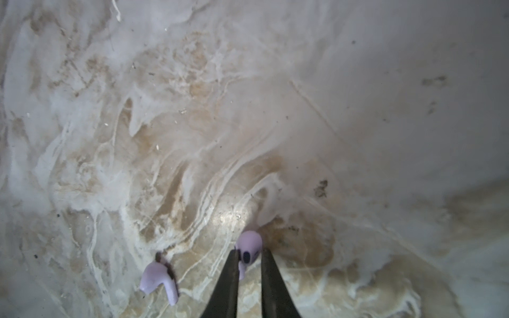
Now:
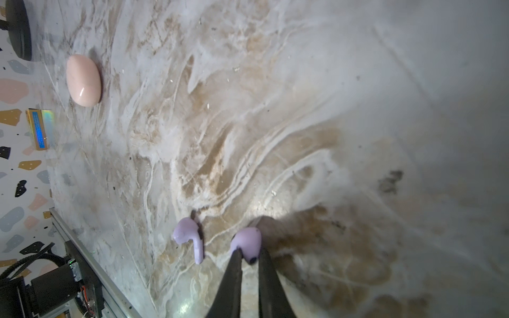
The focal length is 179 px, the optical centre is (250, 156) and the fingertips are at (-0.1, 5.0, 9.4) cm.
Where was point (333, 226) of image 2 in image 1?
[290, 230]
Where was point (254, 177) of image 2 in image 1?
[218, 206]
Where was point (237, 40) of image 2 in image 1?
[179, 85]
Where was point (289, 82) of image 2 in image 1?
[235, 122]
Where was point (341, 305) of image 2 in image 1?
[307, 288]
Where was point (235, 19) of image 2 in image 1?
[173, 66]
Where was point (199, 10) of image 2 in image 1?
[131, 55]
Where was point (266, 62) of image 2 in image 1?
[212, 106]
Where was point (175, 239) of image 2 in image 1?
[143, 290]
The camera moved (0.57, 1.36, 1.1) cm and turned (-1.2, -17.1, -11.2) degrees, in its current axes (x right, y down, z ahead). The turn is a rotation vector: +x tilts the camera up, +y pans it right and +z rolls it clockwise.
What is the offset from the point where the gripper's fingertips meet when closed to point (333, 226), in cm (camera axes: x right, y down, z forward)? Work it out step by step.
In image 1: (290, 230)
Lens distortion: small
Corrected for the turn = (290, 230) rotated by (1.2, 17.1, 11.2) degrees = (334, 246)
Parallax in y = 246 - 226 = 20 px
Pixels from centre = 246 - 156 = 90 px
Depth = (focal length × move down - pixels from centre × move ahead) / parallax = (179 × 1.36 - 90 × 1.1) / 20 = (243.44 - 99) / 20 = 144.44 / 20 = 7.2 cm
Right of the camera ≈ 3.3 cm
Down from the camera ≈ 2.6 cm
Offset = (right, down, depth) - fingertips = (3.3, 2.6, 7.2) - (-0.1, 5.0, 9.4) = (3.4, -2.4, -2.2) cm
Is that point where the fingertips would close? no
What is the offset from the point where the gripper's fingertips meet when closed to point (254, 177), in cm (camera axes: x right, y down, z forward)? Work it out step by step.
In image 1: (218, 206)
Lens distortion: small
Corrected for the turn = (218, 206) rotated by (1.2, 17.1, 11.2) degrees = (263, 199)
Parallax in y = 199 - 177 = 22 px
Pixels from centre = 199 - 156 = 43 px
Depth = (focal length × move down - pixels from centre × move ahead) / parallax = (179 × 1.36 - 43 × 1.1) / 22 = (243.44 - 47.3) / 22 = 196.14 / 22 = 8.9 cm
Right of the camera = (x - centre x) × depth / focal length = (254 - 250) × 8.9 / 179 = 0.2 cm
Down from the camera = (y - centre y) × depth / focal length = (177 - 156) × 8.9 / 179 = 1.0 cm
Offset = (right, down, depth) - fingertips = (0.2, 1.0, 8.9) - (-0.1, 5.0, 9.4) = (0.3, -4.0, -0.5) cm
Is that point where the fingertips would close? no
